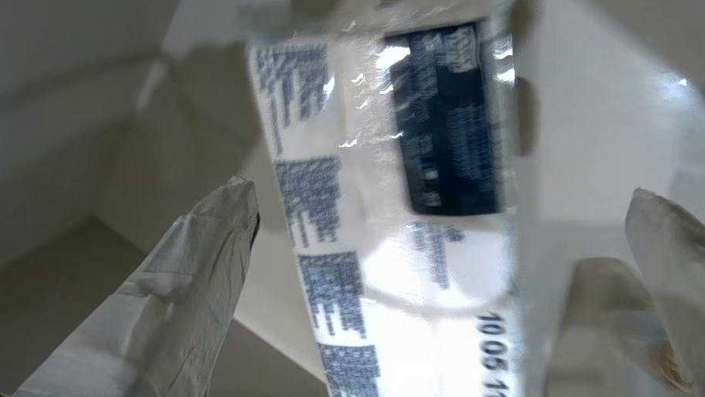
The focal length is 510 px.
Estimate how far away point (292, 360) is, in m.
0.300
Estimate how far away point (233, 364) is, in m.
0.275
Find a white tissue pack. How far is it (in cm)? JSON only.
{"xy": [384, 89], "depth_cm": 18.3}
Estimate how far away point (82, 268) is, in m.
0.261
